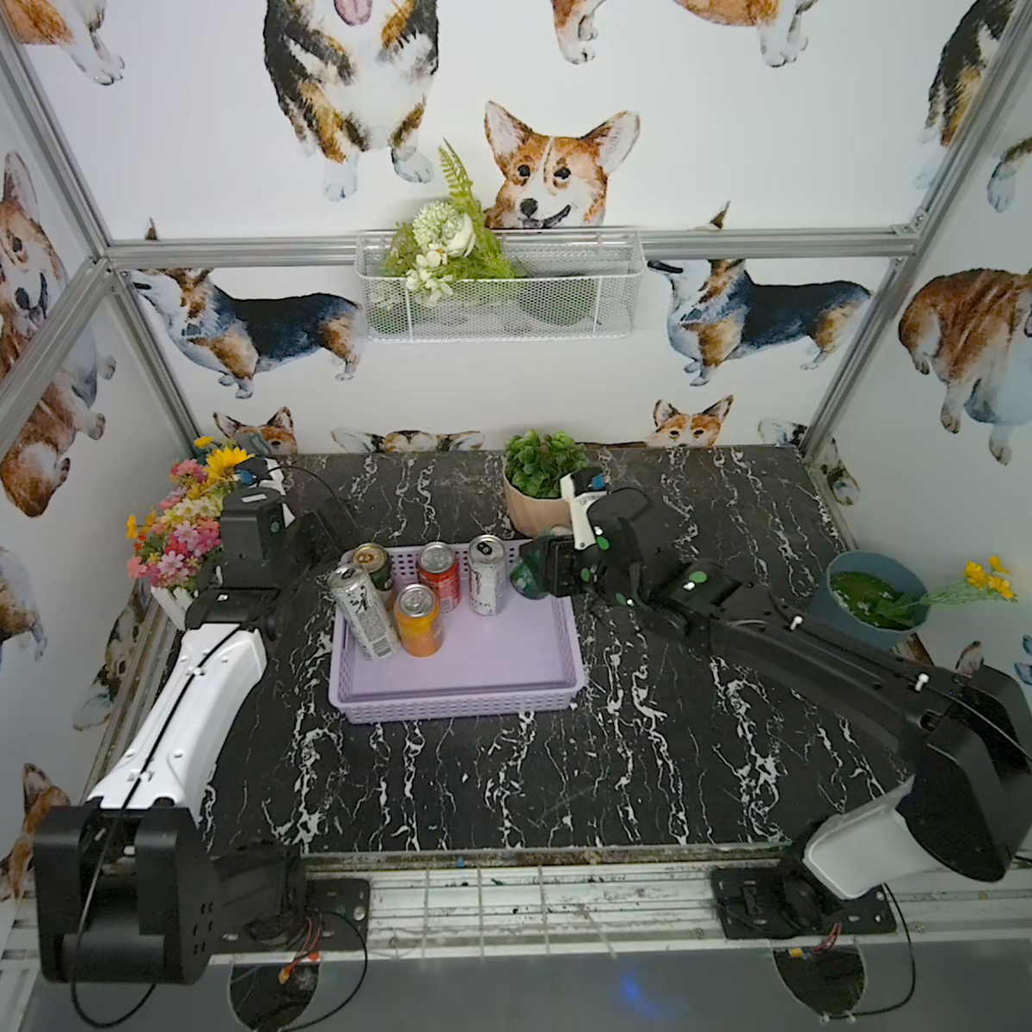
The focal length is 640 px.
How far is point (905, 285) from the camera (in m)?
0.987
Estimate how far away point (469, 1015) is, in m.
0.697
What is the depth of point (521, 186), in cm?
90.0
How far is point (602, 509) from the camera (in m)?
0.641
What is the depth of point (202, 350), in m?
1.088
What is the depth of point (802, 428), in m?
1.257
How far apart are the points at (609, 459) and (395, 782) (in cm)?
69.4
